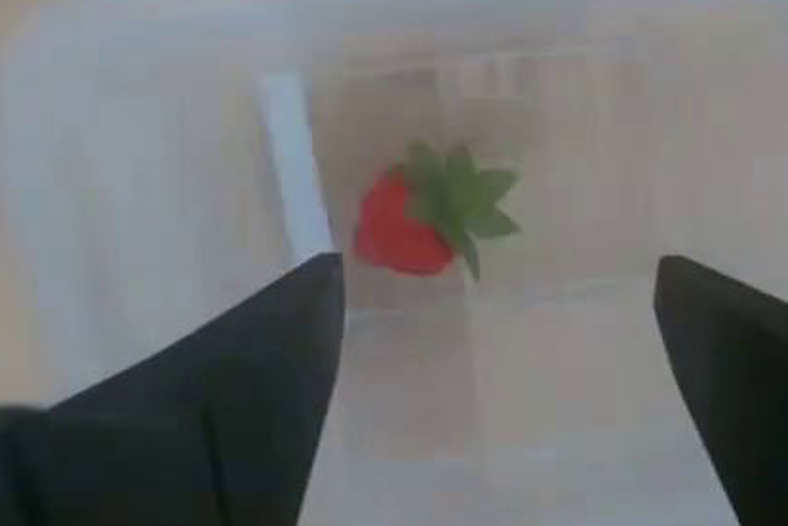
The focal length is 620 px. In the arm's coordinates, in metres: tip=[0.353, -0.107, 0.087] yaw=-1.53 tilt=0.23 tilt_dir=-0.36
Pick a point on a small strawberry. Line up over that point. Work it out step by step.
Small strawberry: at (427, 212)
Where the gripper would land: (443, 213)
Offset right in the image: about -0.005 m
Offset up in the image: about 0.001 m
Image right, in the arm's axes = (cos(yaw), sin(yaw)) = (cos(-1.53), sin(-1.53)) = (0.041, -0.999)
Image up, in the arm's axes = (-sin(yaw), cos(yaw)) = (0.999, 0.041)
Move = offset right * image right + offset up * image up = -0.005 * (0.041, -0.999) + 0.001 * (0.999, 0.041) = (0.001, 0.005) m
Goal = tip + move = (0.353, -0.107) + (0.001, 0.005) = (0.354, -0.102) m
Distance to move = sqrt(0.001^2 + 0.005^2) = 0.005 m
Lined up before moving (within 0.02 m)? 0.005 < 0.02, so yes
